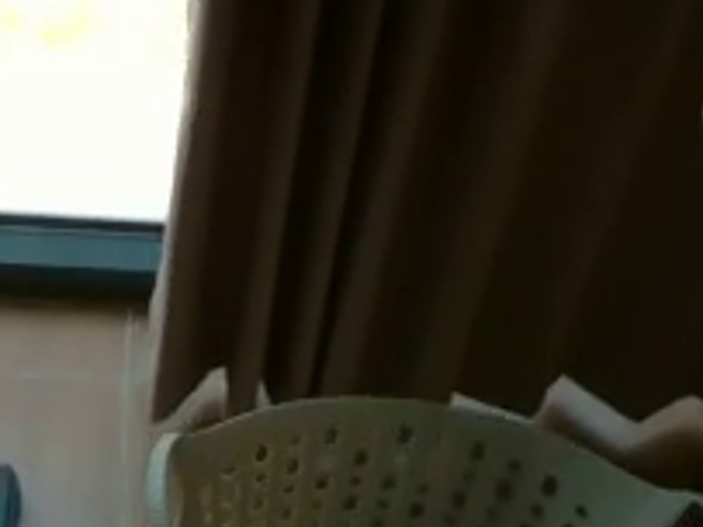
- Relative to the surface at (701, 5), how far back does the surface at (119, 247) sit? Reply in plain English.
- By about 13.9 in.
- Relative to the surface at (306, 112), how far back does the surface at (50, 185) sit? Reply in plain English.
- By about 15.0 in.
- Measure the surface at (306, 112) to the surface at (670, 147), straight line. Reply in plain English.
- Around 16.2 in, point to point.
